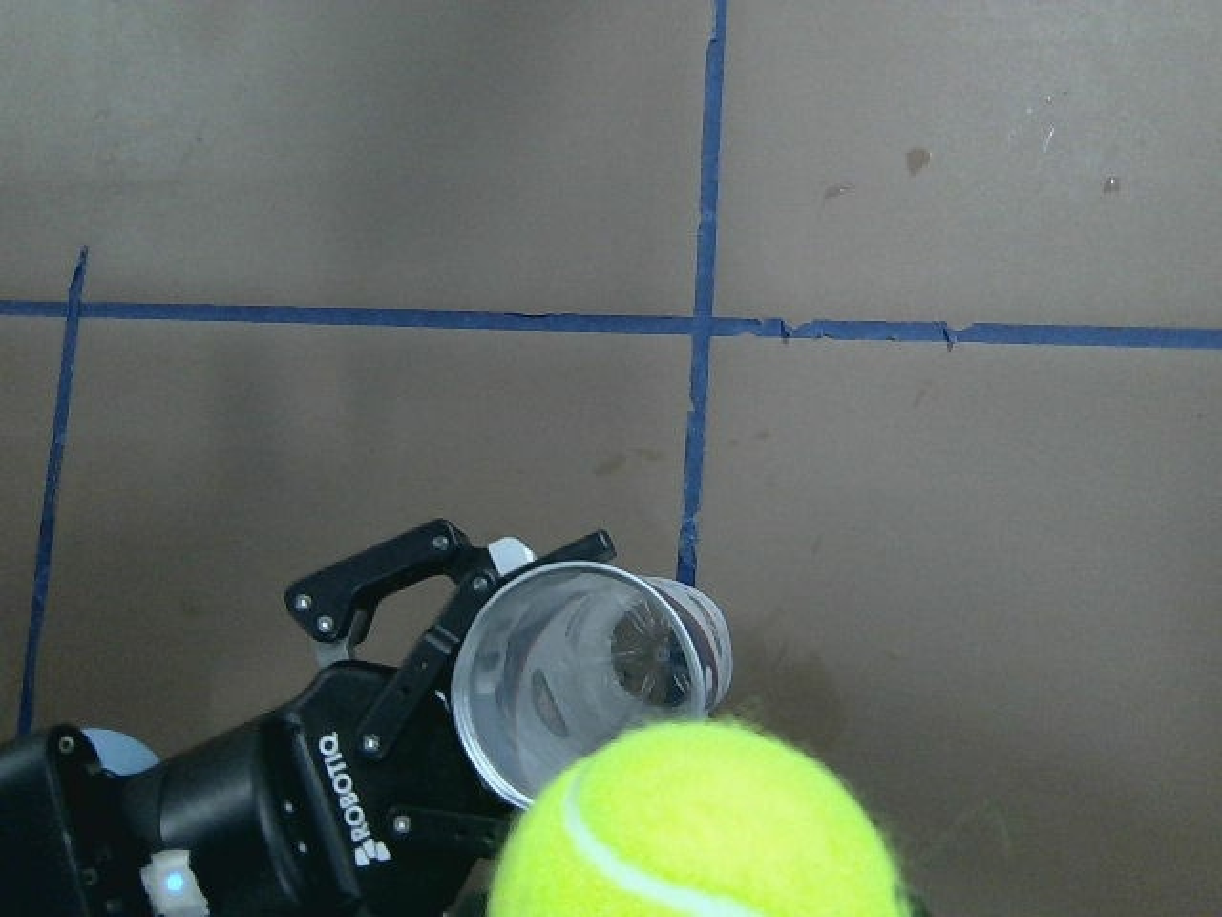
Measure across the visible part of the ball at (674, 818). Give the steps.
Real span ≈ 6.1 cm
Edges: (520, 818), (869, 818)
Apparent span = 869 - 520 = 349 px
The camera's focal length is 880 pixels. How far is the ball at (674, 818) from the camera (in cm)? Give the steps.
Distance = focal length × real span / apparent span = 880 × 6.1 / 349 = 15.4 cm
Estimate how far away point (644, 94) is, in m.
0.498
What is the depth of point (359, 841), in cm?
25.7
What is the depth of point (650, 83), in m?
0.498
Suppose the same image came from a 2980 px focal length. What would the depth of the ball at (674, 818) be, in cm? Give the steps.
Distance = focal length × real span / apparent span = 2980 × 6.1 / 349 = 52.1 cm
